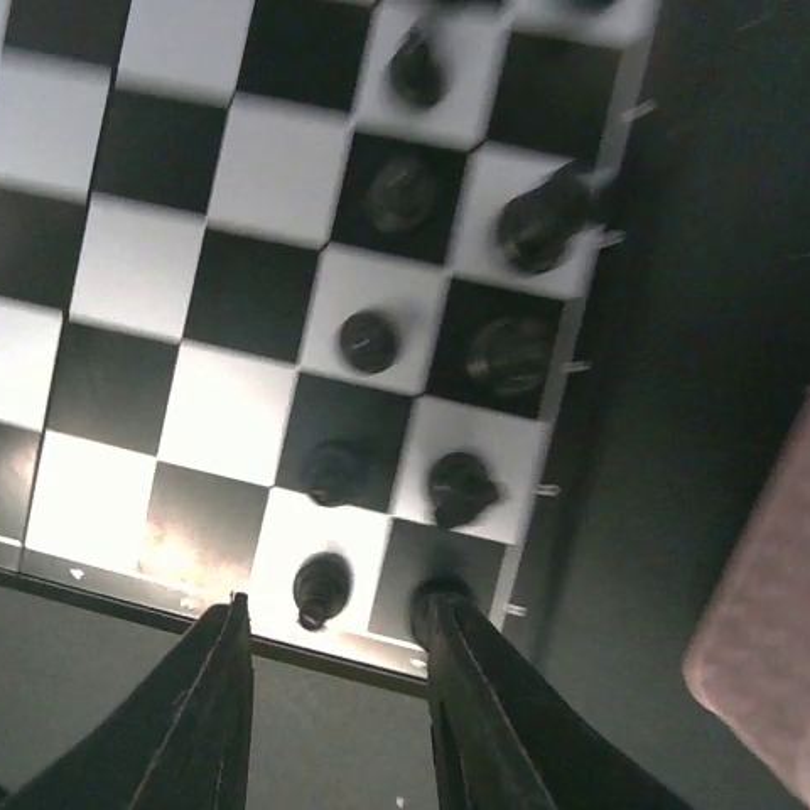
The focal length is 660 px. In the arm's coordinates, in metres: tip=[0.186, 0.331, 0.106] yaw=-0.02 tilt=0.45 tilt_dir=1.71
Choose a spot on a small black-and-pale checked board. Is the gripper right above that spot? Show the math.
Small black-and-pale checked board: pixel (90, 252)
Going straight down, the gripper lands at: (360, 534)
Gap right in the image ≈ -0.070 m
Gap up in the image ≈ 0.073 m
Image right, in the arm's axes = (cos(yaw), sin(yaw)) = (cos(-0.02), sin(-0.02)) = (1.000, -0.020)
Image up, in the arm's axes = (-sin(yaw), cos(yaw)) = (0.020, 1.000)
Move = gap right × image right + gap up × image up = -0.070 × (1.000, -0.020) + 0.073 × (0.020, 1.000) = (-0.069, 0.074) m
Goal = tip + move = (0.186, 0.331) + (-0.069, 0.074) = (0.117, 0.405) m
Length of the move = √((-0.069)² + 0.074²) = 0.101 m
Lined up (within 0.02 m)? 0.101 ≥ 0.02, so no
